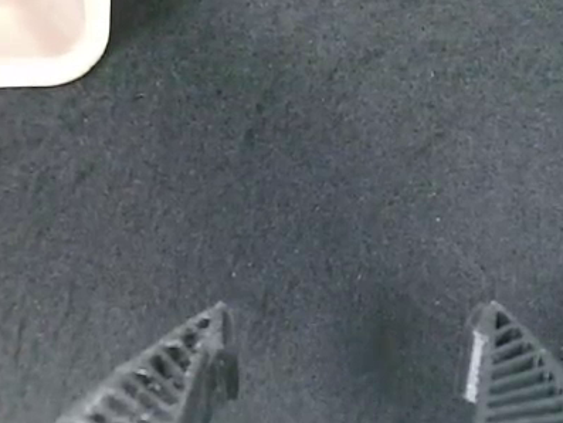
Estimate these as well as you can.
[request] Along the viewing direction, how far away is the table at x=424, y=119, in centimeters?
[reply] Around 18.5 cm.
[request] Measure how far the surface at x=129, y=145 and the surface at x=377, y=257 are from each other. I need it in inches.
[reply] About 3.1 in, straight-line.
